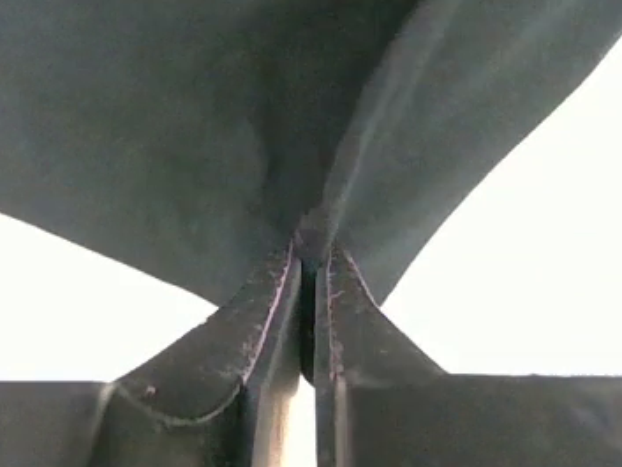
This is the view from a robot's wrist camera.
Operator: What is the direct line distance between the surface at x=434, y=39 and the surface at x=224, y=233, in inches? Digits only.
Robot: 3.1
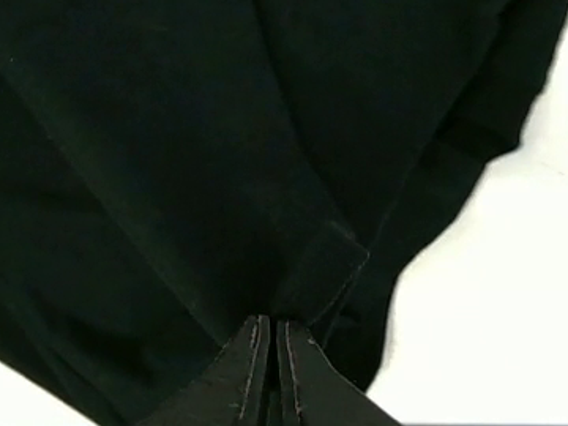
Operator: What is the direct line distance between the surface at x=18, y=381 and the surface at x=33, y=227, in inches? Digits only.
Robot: 3.9
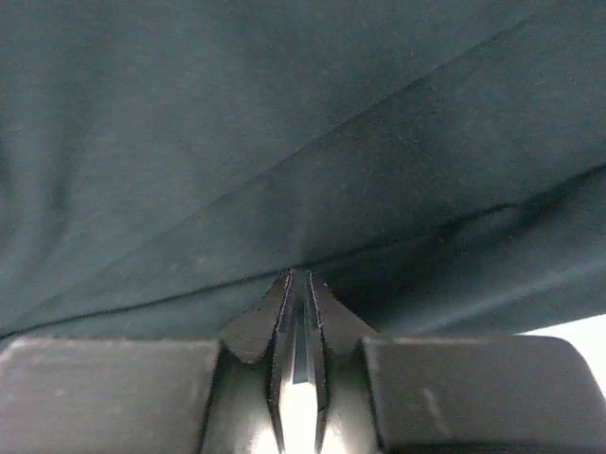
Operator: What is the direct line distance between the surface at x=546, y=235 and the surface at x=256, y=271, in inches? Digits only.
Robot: 4.7
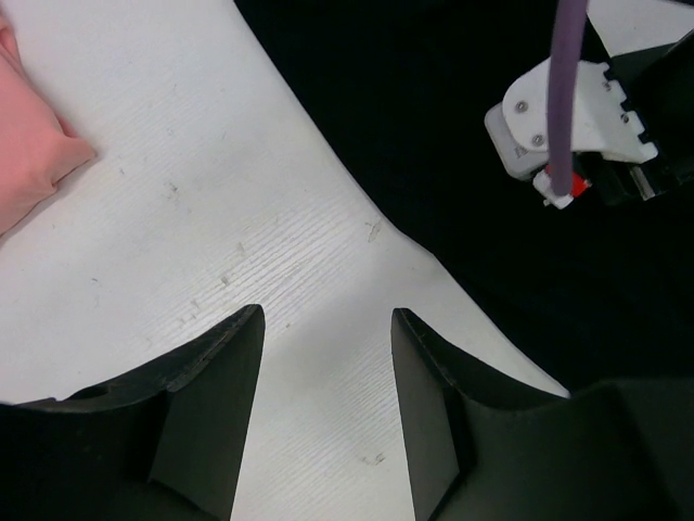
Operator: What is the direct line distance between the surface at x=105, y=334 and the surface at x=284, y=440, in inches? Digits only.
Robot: 6.5
